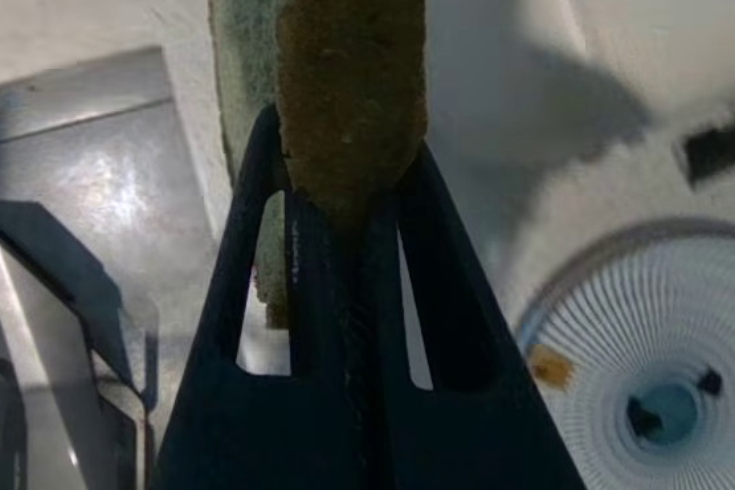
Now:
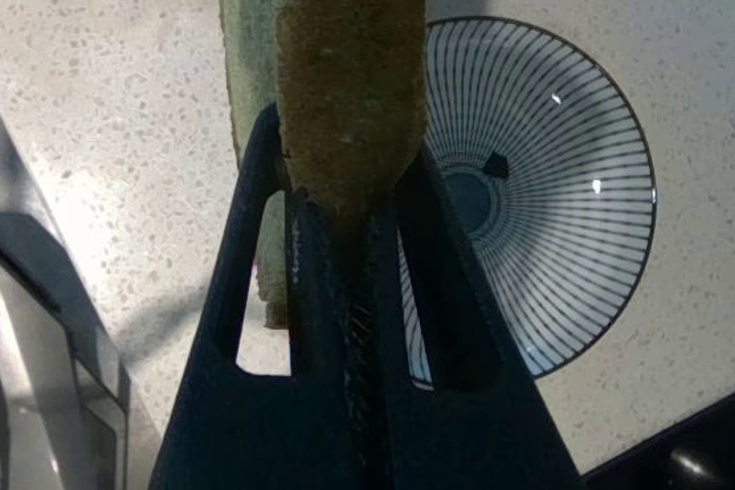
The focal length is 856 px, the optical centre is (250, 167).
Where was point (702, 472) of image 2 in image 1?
out of view
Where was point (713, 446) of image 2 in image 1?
out of view
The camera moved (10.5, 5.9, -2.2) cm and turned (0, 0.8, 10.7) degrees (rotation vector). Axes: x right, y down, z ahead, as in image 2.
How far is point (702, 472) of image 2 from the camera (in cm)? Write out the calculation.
In image 1: out of view, so can't triangulate
Depth ≈ 45.7 cm
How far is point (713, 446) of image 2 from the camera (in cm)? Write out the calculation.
In image 1: out of view, so can't triangulate
Depth ≈ 45.6 cm
